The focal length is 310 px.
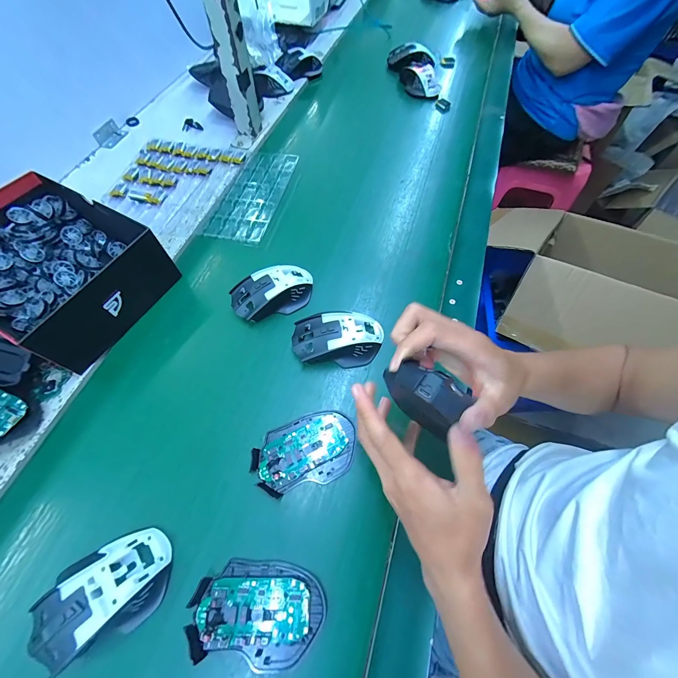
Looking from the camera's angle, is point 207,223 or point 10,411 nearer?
point 10,411

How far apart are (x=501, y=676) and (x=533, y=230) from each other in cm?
96.3

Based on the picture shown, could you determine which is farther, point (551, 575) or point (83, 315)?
point (83, 315)

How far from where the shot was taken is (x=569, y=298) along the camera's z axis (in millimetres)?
619

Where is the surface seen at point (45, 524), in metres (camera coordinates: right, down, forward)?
(-0.299, 0.188, 0.317)

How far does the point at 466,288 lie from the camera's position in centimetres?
44.8

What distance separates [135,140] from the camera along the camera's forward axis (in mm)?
633

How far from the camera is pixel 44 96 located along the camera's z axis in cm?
61.7

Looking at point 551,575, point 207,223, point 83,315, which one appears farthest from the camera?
point 207,223

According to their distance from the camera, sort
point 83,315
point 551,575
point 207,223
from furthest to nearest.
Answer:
point 207,223
point 83,315
point 551,575

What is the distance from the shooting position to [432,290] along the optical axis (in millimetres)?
461

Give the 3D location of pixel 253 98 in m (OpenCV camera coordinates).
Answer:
(-0.159, -0.449, 0.584)

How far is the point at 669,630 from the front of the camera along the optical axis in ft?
0.628

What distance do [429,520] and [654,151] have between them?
199.6 cm

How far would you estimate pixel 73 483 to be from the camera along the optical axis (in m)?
0.343

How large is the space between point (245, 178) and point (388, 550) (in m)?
0.596

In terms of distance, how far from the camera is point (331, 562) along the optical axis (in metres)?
0.303

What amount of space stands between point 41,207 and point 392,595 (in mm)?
669

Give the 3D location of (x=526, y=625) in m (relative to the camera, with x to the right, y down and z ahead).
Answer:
(0.193, 0.295, 0.321)

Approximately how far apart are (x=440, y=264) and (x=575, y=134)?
862 mm

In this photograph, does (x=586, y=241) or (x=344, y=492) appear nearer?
(x=344, y=492)

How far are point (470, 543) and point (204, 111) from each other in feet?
2.886

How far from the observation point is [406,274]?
0.468 meters
